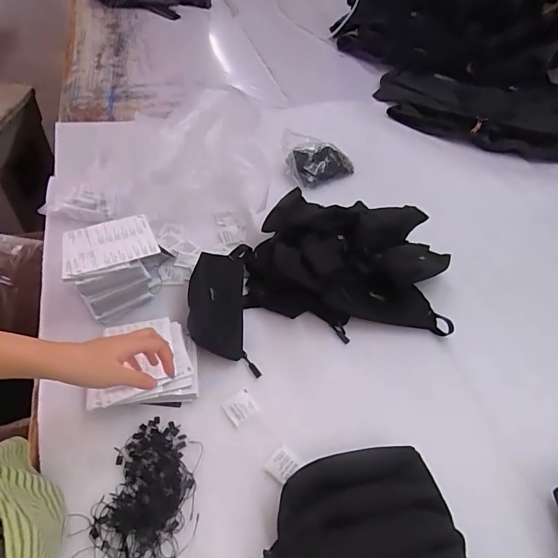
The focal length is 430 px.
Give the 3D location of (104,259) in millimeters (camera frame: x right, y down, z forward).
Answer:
(-253, -28, 619)

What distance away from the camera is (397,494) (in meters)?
0.469

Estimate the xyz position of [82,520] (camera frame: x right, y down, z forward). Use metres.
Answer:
(-0.220, 0.271, 0.478)

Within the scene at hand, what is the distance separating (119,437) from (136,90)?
99.7cm

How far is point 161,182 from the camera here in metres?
0.763

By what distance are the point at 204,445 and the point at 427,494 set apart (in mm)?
270

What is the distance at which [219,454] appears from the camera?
537 millimetres

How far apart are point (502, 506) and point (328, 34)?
1.555m

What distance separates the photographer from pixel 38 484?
45.1 centimetres

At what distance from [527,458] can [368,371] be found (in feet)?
0.754

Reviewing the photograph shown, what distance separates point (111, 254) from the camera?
2.045 feet

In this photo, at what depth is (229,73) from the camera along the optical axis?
5.330 ft

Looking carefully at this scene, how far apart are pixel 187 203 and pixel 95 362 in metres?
0.415

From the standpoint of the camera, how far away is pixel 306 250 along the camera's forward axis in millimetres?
647

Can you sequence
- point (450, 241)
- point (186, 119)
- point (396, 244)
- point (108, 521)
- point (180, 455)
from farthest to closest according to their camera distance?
1. point (450, 241)
2. point (186, 119)
3. point (396, 244)
4. point (180, 455)
5. point (108, 521)

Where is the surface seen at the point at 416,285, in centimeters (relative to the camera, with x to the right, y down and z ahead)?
(22.4, 1.0, 69.6)

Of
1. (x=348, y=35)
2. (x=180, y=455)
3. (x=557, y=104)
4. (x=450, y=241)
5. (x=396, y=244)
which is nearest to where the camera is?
(x=180, y=455)

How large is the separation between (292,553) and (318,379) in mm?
239

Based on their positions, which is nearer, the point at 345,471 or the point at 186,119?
the point at 345,471

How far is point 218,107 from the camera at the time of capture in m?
0.779

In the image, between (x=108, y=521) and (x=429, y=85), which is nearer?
(x=108, y=521)

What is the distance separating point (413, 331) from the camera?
684 millimetres

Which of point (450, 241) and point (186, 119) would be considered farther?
point (450, 241)
